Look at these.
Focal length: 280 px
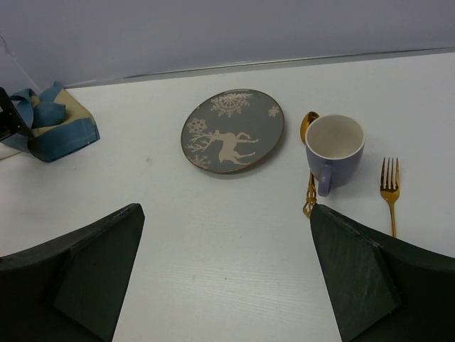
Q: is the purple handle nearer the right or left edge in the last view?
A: right
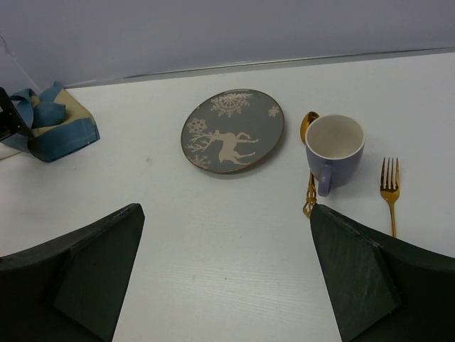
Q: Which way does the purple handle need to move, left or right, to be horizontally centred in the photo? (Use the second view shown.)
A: left
